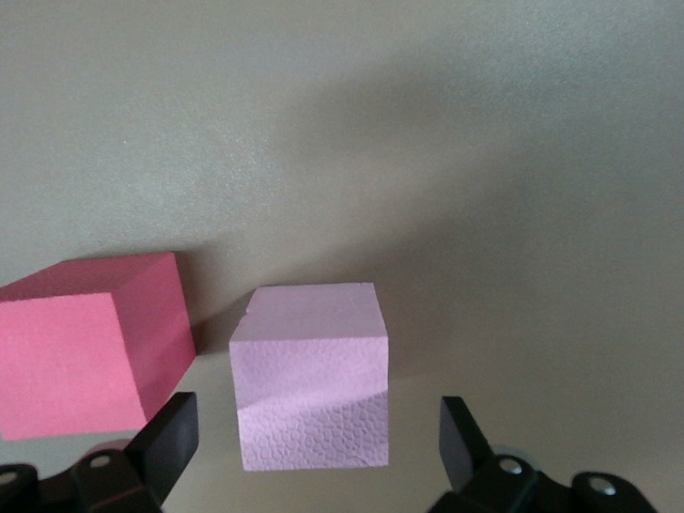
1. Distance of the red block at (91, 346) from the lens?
I'd estimate 0.157 m.
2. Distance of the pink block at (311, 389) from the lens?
I'd estimate 0.162 m.
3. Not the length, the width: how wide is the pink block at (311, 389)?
It's about 0.060 m across.
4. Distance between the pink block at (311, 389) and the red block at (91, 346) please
Estimated: 0.086 m.
